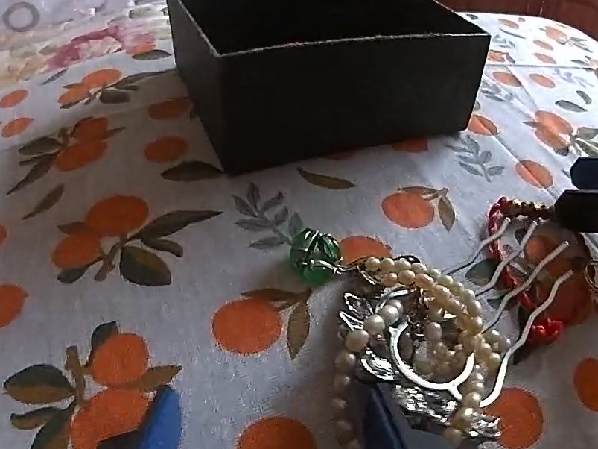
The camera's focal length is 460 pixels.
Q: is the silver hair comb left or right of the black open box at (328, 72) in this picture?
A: Right
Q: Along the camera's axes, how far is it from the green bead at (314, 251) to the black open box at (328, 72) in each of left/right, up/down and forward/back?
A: 0.7 centimetres right; 6.9 centimetres up; 0.6 centimetres forward
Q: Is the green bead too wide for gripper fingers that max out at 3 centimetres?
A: No
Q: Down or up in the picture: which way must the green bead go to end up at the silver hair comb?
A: Down
